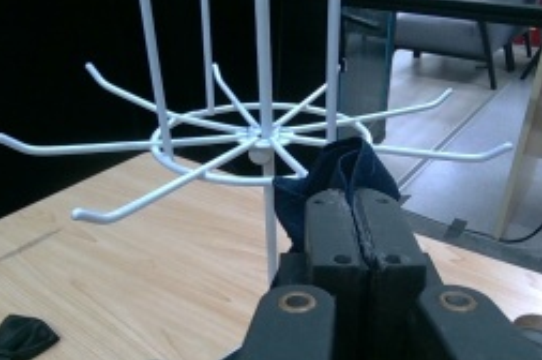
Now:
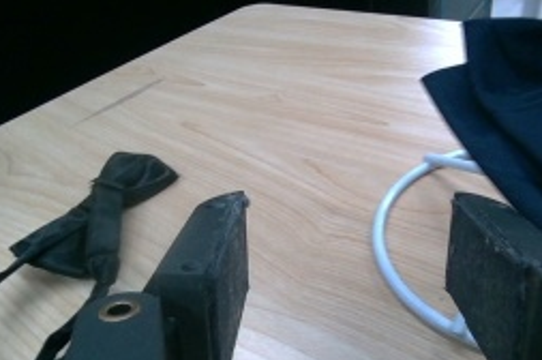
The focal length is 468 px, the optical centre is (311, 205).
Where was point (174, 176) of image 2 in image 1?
[56, 339]
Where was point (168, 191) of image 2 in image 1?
[48, 352]
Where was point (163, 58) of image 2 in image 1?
[65, 204]
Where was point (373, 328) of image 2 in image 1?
out of view
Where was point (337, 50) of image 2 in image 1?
[210, 216]
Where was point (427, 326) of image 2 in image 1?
out of view
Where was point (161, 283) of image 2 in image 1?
on the gripper
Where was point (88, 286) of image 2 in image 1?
out of view
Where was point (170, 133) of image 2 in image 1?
[59, 291]
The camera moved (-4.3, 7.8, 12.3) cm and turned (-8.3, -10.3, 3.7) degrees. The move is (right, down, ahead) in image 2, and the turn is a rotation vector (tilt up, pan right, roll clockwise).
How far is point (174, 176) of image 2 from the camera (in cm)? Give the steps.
Same point in image 1: (56, 339)
Lens distortion: small
Corrected for the turn = (56, 339) rotated by (8.3, 10.3, -3.7) degrees = (168, 273)
Parallax in y = 273 - 176 = 97 px
Pixels from centre = 273 - 205 = 68 px
Depth = (focal length × move down - pixels from centre × move ahead) / parallax = (468 × 7.8 - 68 × 12.3) / 97 = (3650.4 - 836.4) / 97 = 2814 / 97 = 29.0 cm
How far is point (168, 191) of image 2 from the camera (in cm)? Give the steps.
Same point in image 1: (48, 352)
Lens distortion: small
Corrected for the turn = (48, 352) rotated by (8.3, 10.3, -3.7) degrees = (163, 284)
Parallax in y = 284 - 191 = 93 px
Pixels from centre = 284 - 205 = 79 px
Depth = (focal length × move down - pixels from centre × move ahead) / parallax = (468 × 7.8 - 79 × 12.3) / 93 = (3650.4 - 971.7) / 93 = 2678.7 / 93 = 28.8 cm
